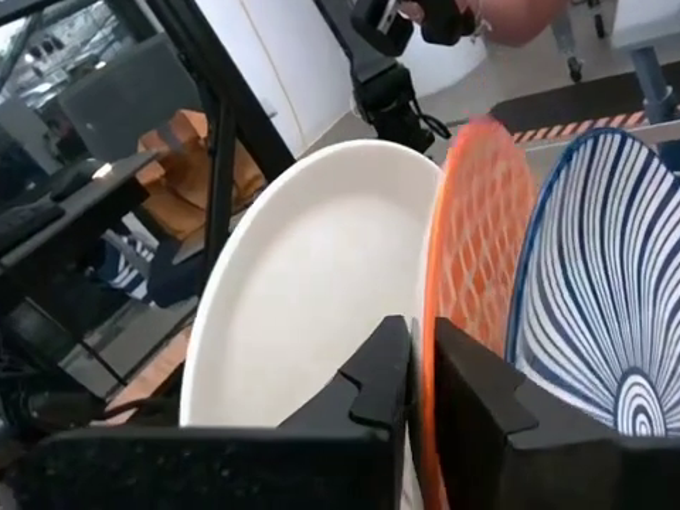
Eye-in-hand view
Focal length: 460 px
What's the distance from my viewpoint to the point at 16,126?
2.508 m
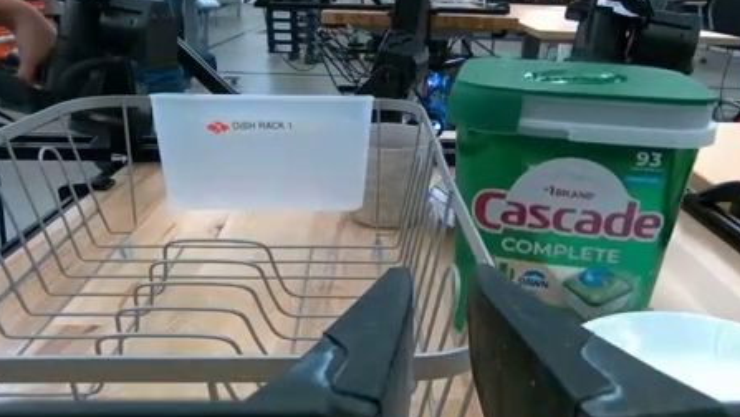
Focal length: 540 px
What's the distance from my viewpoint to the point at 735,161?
0.838 m
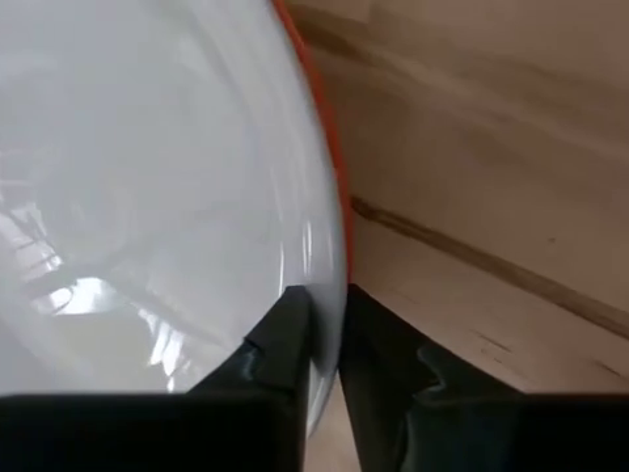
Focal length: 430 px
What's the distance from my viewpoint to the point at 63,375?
0.187 m
